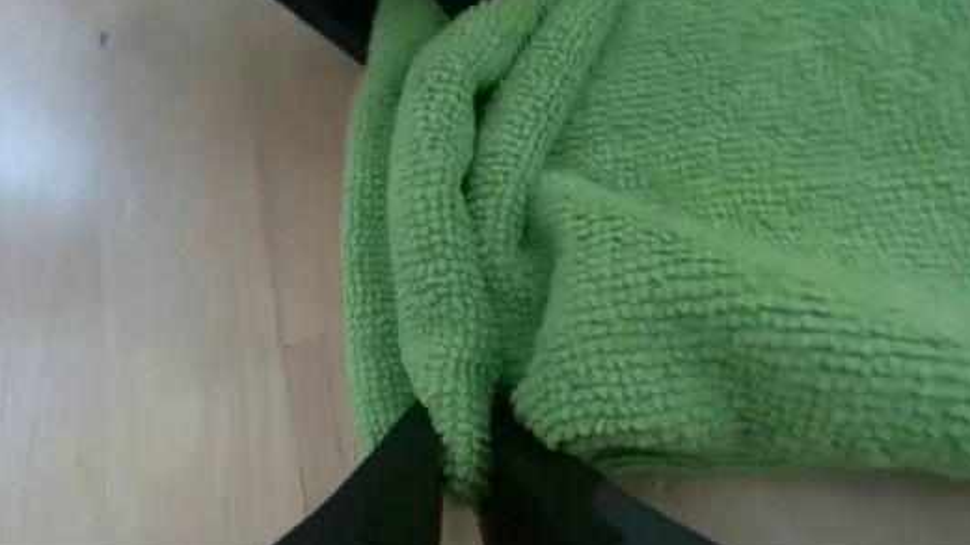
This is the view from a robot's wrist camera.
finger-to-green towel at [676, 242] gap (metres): 0.046
